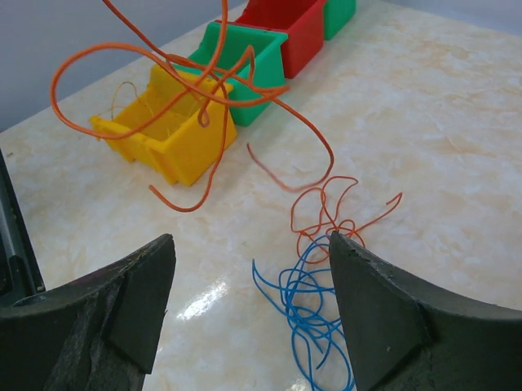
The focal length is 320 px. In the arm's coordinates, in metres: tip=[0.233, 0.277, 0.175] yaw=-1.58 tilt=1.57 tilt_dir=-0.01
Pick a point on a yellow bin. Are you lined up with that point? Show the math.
Yellow bin: pixel (180, 148)
Going straight down, the gripper lands at: (286, 342)
Gap right in the picture ≈ -0.100 m
Gap up in the picture ≈ 0.188 m
Picture right, in the arm's axes = (cos(yaw), sin(yaw)) = (cos(-1.58), sin(-1.58)) = (-0.009, -1.000)
Picture up, in the arm's axes = (-sin(yaw), cos(yaw)) = (1.000, -0.009)
Move = gap right * picture right + gap up * picture up = -0.100 * (-0.009, -1.000) + 0.188 * (1.000, -0.009) = (0.189, 0.098) m
Goal = tip + move = (0.233, 0.277) + (0.189, 0.098) = (0.422, 0.375) m
Distance to move = sqrt(0.189^2 + 0.098^2) = 0.213 m
Lined up (within 0.02 m)? 0.213 >= 0.02, so no
